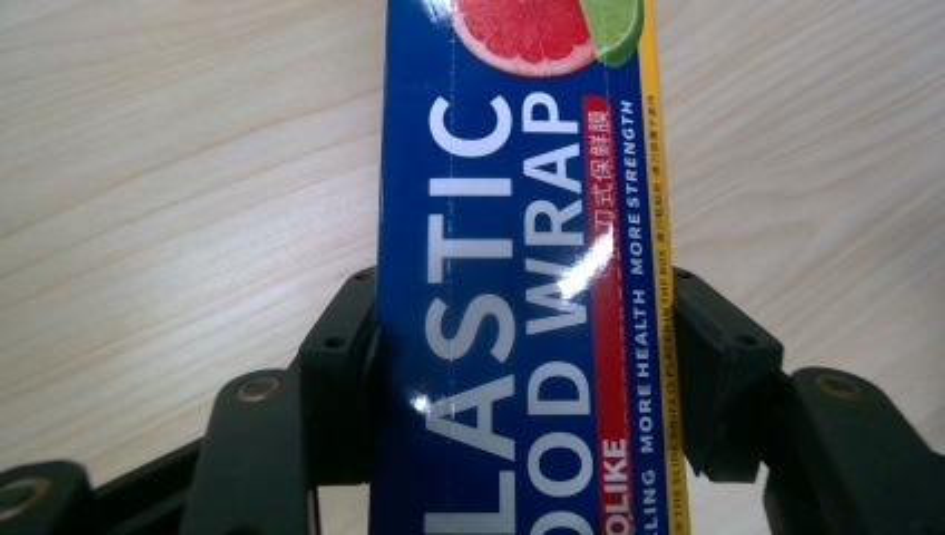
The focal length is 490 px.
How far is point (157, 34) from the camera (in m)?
0.166
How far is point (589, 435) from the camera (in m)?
0.072
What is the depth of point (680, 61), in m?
0.204
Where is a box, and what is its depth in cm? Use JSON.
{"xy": [529, 440], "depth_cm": 7.2}
